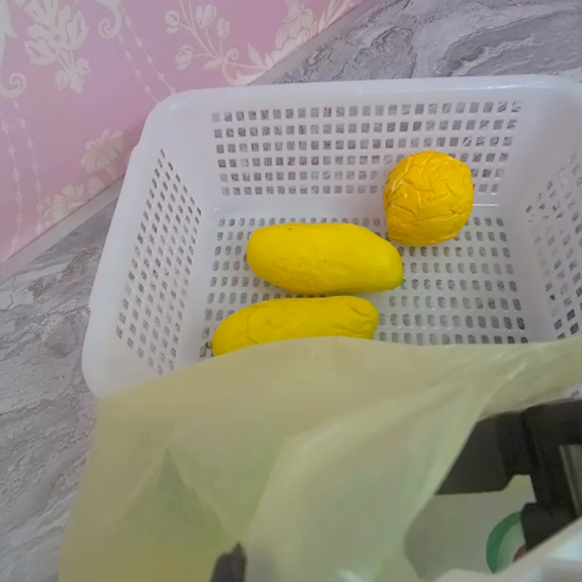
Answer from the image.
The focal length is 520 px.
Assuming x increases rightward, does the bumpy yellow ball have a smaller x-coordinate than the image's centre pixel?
no
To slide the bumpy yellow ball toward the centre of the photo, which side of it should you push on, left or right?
right
